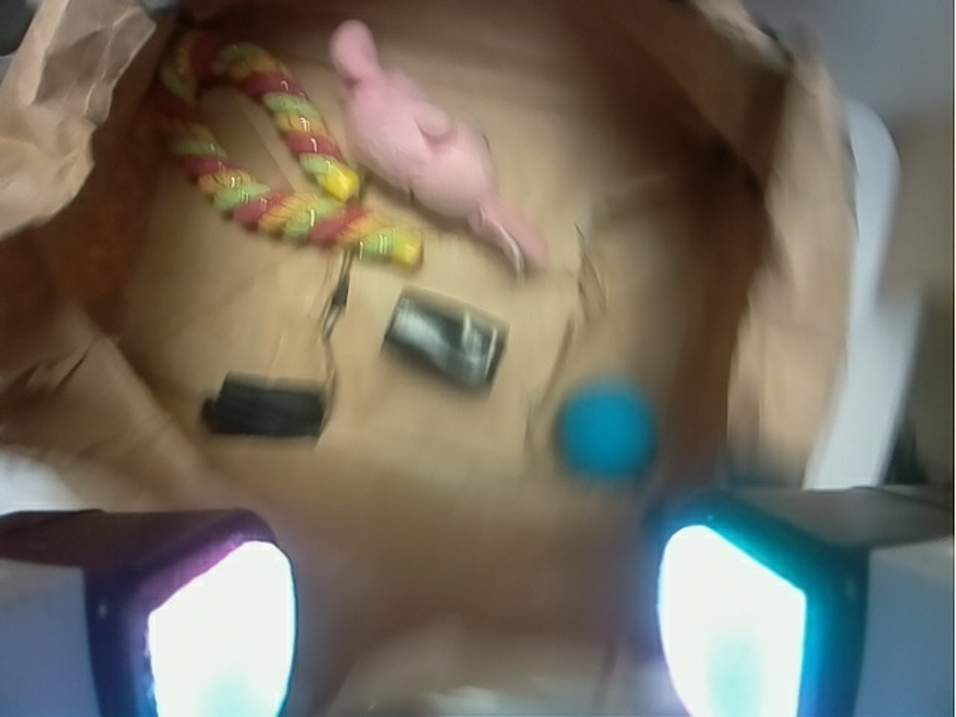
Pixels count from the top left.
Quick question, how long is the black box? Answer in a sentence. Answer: Along its longest axis, the black box measures 2.1 in.
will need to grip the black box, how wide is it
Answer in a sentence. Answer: The width across the black box works out to 0.9 in.
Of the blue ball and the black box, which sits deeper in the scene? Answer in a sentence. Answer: When the blue ball and the black box are compared by camera distance, the farther is the black box.
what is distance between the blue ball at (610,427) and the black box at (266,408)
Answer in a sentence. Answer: As the crow flies, the blue ball to the black box is 5.8 in.
